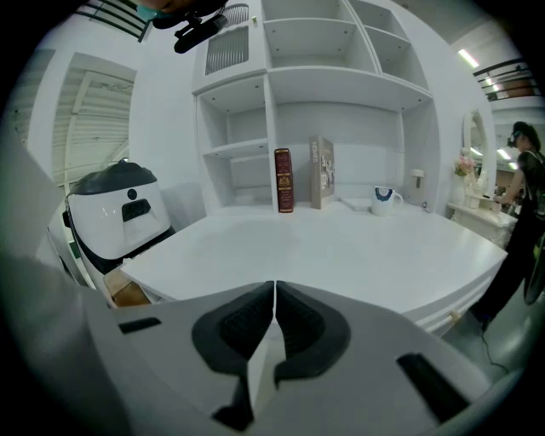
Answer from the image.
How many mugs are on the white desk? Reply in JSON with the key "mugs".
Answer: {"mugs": 1}
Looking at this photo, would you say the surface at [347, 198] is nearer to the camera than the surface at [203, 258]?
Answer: No
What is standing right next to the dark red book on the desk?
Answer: A grey-beige book is standing next to the dark red book.
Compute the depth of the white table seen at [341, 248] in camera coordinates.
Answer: That's 23.1 centimetres.
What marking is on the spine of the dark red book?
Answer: Gold-coloured lettering and decoration
